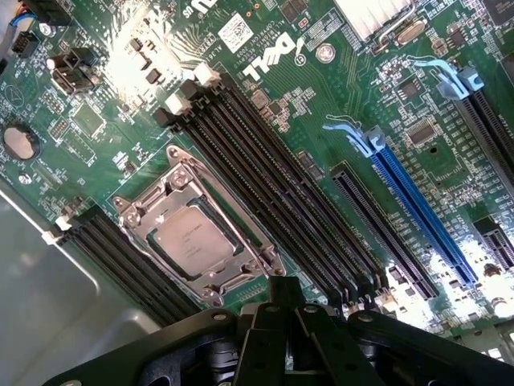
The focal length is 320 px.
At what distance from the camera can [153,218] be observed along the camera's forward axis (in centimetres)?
19.0

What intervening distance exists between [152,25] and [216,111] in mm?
50

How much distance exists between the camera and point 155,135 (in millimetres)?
173

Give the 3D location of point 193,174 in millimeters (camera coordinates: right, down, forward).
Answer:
(-35, -12, 174)

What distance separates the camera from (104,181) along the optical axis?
19.6 centimetres

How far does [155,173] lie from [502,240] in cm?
18.1

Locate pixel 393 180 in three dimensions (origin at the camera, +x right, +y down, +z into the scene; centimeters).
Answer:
(6.3, -0.7, 14.4)

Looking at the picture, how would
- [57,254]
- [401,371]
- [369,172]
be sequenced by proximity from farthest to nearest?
[57,254], [369,172], [401,371]

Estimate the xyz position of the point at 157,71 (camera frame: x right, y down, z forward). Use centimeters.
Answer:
(-4.9, -6.2, 15.7)

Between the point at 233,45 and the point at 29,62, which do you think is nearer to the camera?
the point at 233,45

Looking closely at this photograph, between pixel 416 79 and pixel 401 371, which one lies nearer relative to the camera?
pixel 401 371

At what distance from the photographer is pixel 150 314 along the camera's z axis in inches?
9.47

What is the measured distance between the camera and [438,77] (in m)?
0.13

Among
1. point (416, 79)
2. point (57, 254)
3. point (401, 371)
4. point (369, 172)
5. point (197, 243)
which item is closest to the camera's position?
point (401, 371)

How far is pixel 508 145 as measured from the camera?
0.13 m

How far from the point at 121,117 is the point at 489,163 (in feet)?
0.61

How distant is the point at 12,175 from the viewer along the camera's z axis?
0.21m

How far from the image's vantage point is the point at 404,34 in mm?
125

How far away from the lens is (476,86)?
117mm

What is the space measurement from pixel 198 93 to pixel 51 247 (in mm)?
163

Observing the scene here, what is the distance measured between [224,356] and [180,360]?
0.056 ft

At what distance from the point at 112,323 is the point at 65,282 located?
0.04 meters
